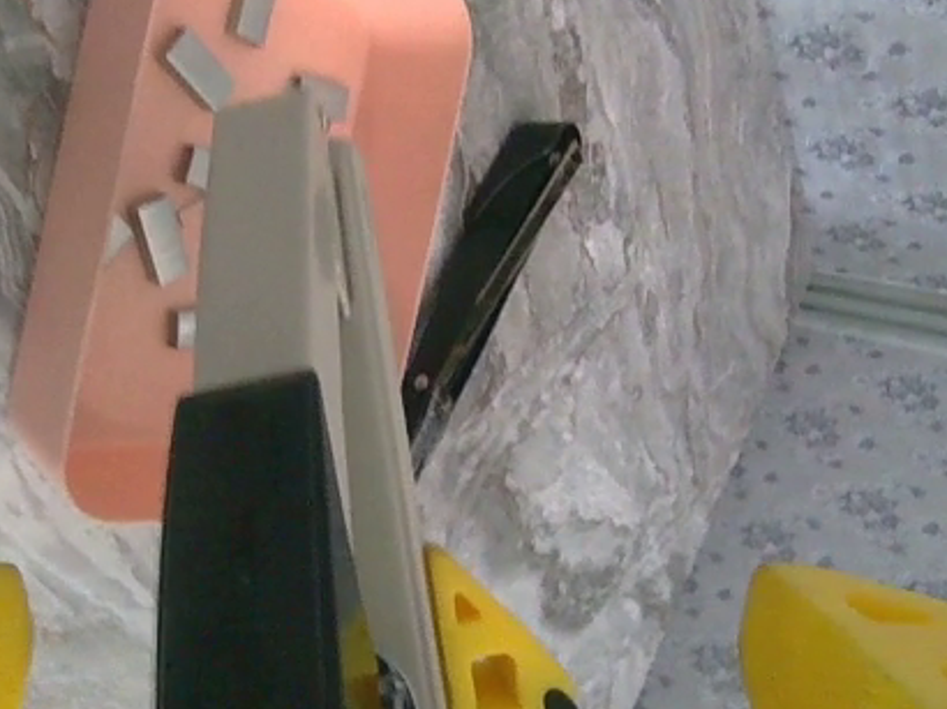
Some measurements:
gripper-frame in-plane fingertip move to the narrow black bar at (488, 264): 5 centimetres right, 9 centimetres down
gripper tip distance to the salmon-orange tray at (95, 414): 21 centimetres
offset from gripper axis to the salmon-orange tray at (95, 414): 9 centimetres left, 9 centimetres down
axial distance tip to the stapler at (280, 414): 5 centimetres
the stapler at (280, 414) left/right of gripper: left
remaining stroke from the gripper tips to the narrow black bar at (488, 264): 29 centimetres
